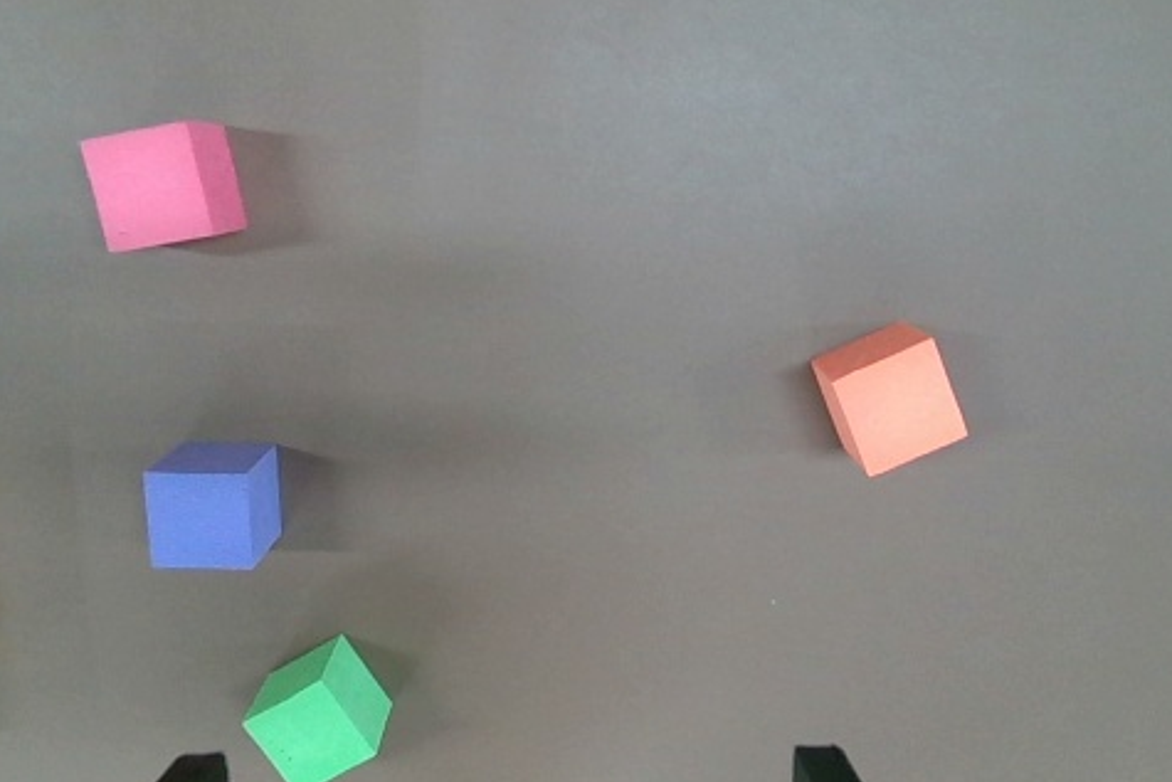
Which way does the green cube at x=319, y=711 travel if it's shoved outward, away from the photo's middle, left or right?
left
Which way should a wrist camera swing, right or left, to re-center its view from the orange cube at x=884, y=378 to the green cube at x=319, y=711?
left
